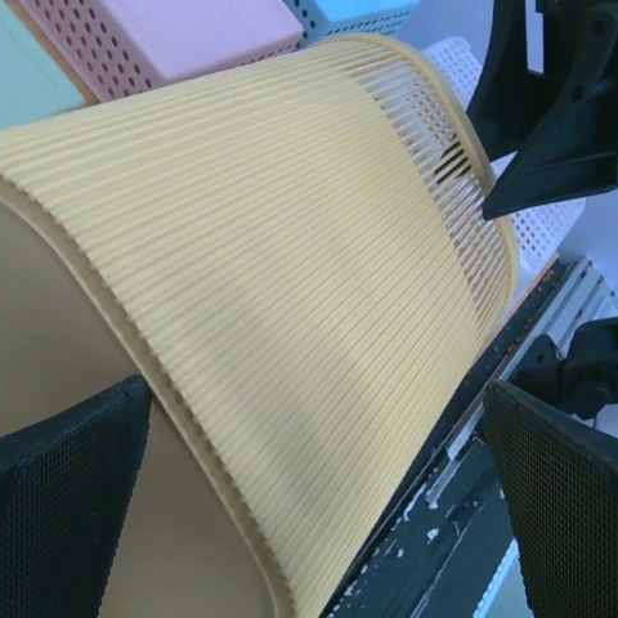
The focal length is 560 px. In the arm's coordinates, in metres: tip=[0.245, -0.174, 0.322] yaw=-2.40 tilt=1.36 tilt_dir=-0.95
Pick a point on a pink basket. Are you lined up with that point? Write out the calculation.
Pink basket: pixel (138, 45)
Going straight down, the gripper lands at: (270, 409)
Gap right in the picture ≈ -0.053 m
Gap up in the picture ≈ 0.347 m
Picture right, in the arm's axes = (cos(yaw), sin(yaw)) = (cos(-2.40), sin(-2.40)) = (-0.737, -0.675)
Picture up, in the arm's axes = (-sin(yaw), cos(yaw)) = (0.675, -0.737)
Move = gap right × picture right + gap up × picture up = -0.053 × (-0.737, -0.675) + 0.347 × (0.675, -0.737) = (0.273, -0.220) m
Target = tip + move = (0.245, -0.174) + (0.273, -0.220) = (0.518, -0.394) m
Length of the move = √(0.273² + (-0.220)²) = 0.351 m
Lined up (within 0.02 m)? 0.351 ≥ 0.02, so no
